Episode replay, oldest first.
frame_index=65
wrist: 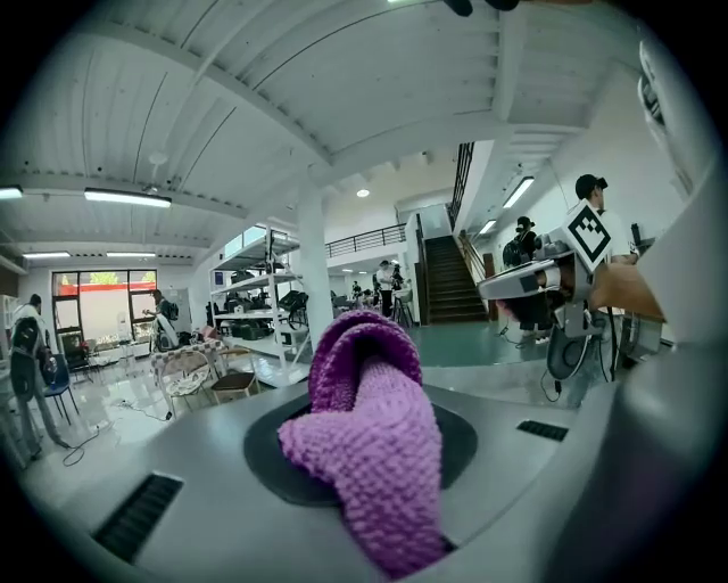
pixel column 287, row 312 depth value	1.88 m
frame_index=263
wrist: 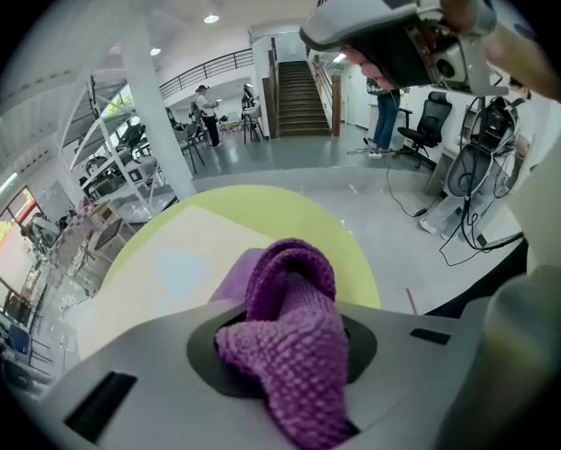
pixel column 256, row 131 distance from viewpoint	2.81 m
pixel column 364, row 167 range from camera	1.39 m
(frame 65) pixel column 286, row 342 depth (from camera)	1.93 m
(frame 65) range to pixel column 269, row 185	2.10 m
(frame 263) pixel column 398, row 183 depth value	1.41 m
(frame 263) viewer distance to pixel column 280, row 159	1.72 m
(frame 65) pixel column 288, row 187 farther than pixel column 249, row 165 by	0.50 m
